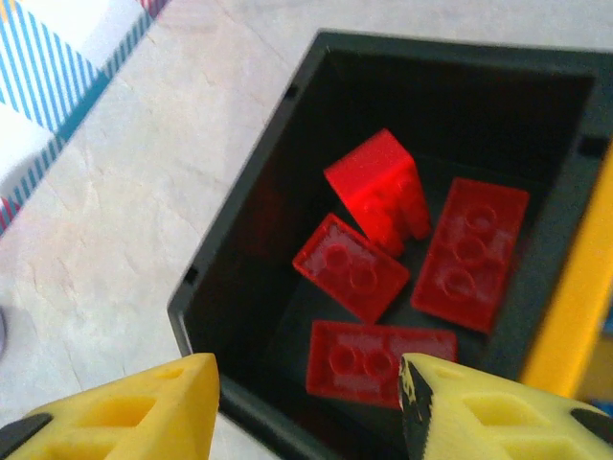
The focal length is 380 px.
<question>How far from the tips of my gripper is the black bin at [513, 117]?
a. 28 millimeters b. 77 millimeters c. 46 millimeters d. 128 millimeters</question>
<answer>d.</answer>
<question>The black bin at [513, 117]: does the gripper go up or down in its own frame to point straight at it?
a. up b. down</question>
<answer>a.</answer>
